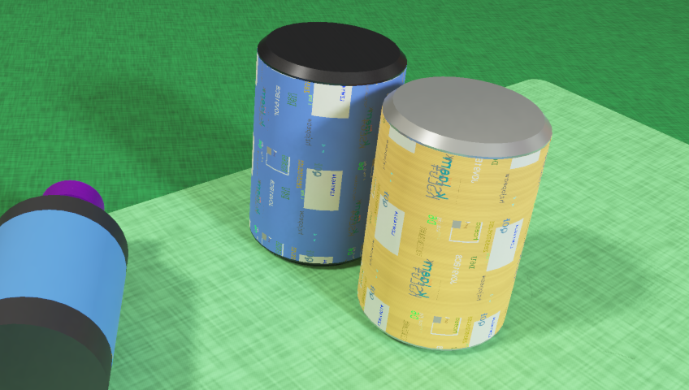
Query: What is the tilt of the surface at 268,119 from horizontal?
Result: 90 deg.
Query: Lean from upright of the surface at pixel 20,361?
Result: 0 deg.
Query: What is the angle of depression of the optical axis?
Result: 31 deg.
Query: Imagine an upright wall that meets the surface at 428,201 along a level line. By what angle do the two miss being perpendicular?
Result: 90 deg.
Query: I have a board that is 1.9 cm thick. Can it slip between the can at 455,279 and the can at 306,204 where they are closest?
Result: No.
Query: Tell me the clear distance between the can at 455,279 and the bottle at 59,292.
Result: 10.9 cm.
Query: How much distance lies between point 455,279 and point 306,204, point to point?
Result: 8.9 cm.
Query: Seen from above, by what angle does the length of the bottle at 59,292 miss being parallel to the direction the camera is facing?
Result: 11 deg.
